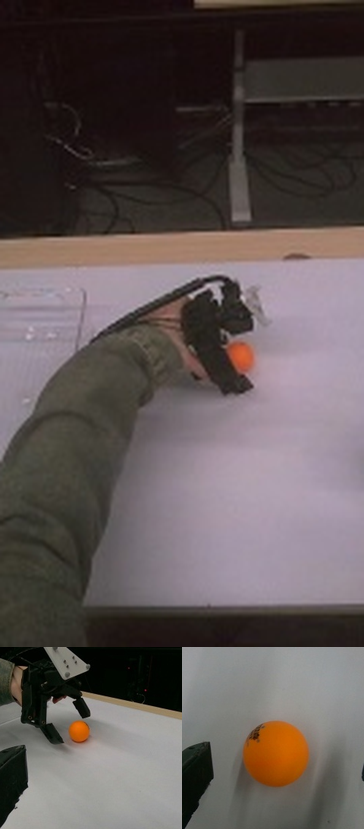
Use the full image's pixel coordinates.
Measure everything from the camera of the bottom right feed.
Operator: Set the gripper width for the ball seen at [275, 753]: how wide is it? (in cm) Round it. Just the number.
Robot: 4
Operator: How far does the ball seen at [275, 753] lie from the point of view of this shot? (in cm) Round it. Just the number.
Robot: 9
